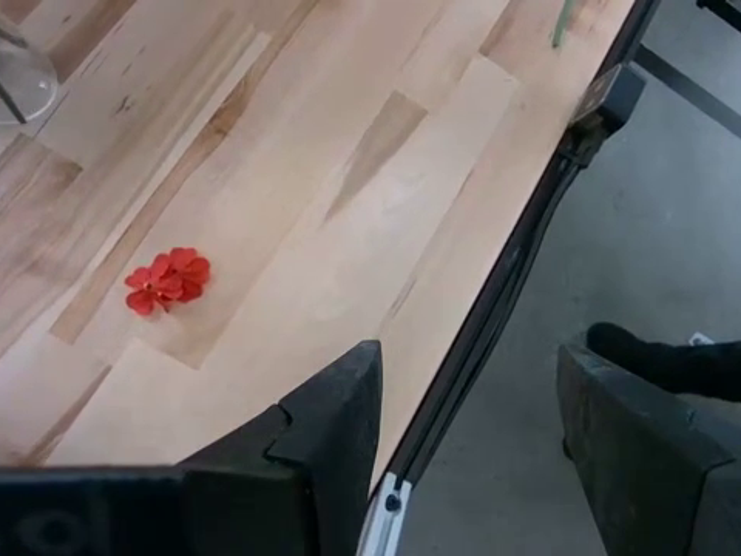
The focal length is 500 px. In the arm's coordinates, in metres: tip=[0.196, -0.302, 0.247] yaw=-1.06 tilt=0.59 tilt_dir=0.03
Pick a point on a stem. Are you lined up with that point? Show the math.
Stem: pixel (6, 101)
Spot straight below the gripper: (341, 367)
Offset right in the picture ~ -0.217 m
Offset up in the picture ~ 0.169 m
Picture right, in the arm's axes = (cos(yaw), sin(yaw)) = (cos(-1.06), sin(-1.06)) = (0.489, -0.872)
Picture up, in the arm's axes = (-sin(yaw), cos(yaw)) = (0.872, 0.489)
Move = offset right * picture right + offset up * picture up = -0.217 * (0.489, -0.872) + 0.169 * (0.872, 0.489) = (0.041, 0.272) m
New position = tip + move = (0.196, -0.302) + (0.041, 0.272) = (0.237, -0.030) m
Length of the move = sqrt(0.041**2 + 0.272**2) = 0.275 m
Lined up (within 0.02 m)? 0.275 >= 0.02, so no
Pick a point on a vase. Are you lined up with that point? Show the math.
Vase: pixel (17, 62)
Spot straight below the gripper: (341, 367)
Offset right in the picture ~ -0.215 m
Offset up in the picture ~ 0.196 m
Picture right, in the arm's axes = (cos(yaw), sin(yaw)) = (cos(-1.06), sin(-1.06)) = (0.489, -0.872)
Picture up, in the arm's axes = (-sin(yaw), cos(yaw)) = (0.872, 0.489)
Move = offset right * picture right + offset up * picture up = -0.215 * (0.489, -0.872) + 0.196 * (0.872, 0.489) = (0.066, 0.283) m
New position = tip + move = (0.196, -0.302) + (0.066, 0.283) = (0.262, -0.019) m
Length of the move = sqrt(0.066**2 + 0.283**2) = 0.291 m
Lined up (within 0.02 m)? 0.291 >= 0.02, so no
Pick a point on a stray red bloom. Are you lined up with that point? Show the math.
Stray red bloom: pixel (169, 283)
Spot straight below the gripper: (341, 367)
Offset right in the picture ~ -0.110 m
Offset up in the picture ~ 0.053 m
Picture right, in the arm's axes = (cos(yaw), sin(yaw)) = (cos(-1.06), sin(-1.06)) = (0.489, -0.872)
Picture up, in the arm's axes = (-sin(yaw), cos(yaw)) = (0.872, 0.489)
Move = offset right * picture right + offset up * picture up = -0.110 * (0.489, -0.872) + 0.053 * (0.872, 0.489) = (-0.008, 0.122) m
New position = tip + move = (0.196, -0.302) + (-0.008, 0.122) = (0.188, -0.180) m
Length of the move = sqrt((-0.008)**2 + 0.122**2) = 0.122 m
Lined up (within 0.02 m)? 0.122 >= 0.02, so no
